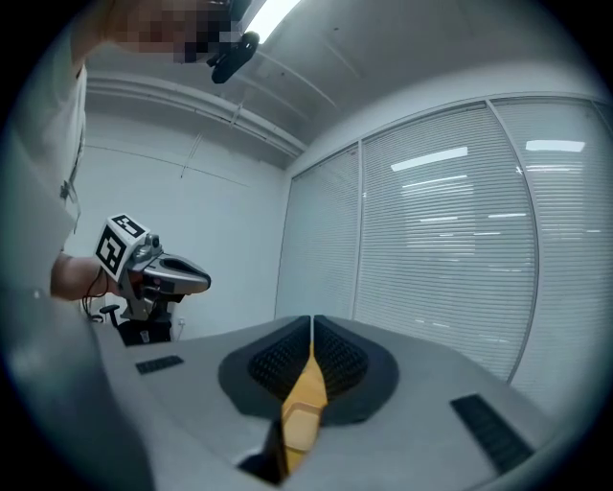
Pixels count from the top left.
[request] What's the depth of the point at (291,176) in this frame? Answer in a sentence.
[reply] By my estimate, the point at (291,176) is 1.94 meters from the camera.
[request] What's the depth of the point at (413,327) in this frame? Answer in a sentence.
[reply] By my estimate, the point at (413,327) is 0.66 meters from the camera.
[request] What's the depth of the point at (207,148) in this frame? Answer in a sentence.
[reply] By my estimate, the point at (207,148) is 1.44 meters from the camera.
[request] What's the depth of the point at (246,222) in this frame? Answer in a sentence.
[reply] By my estimate, the point at (246,222) is 1.76 meters from the camera.
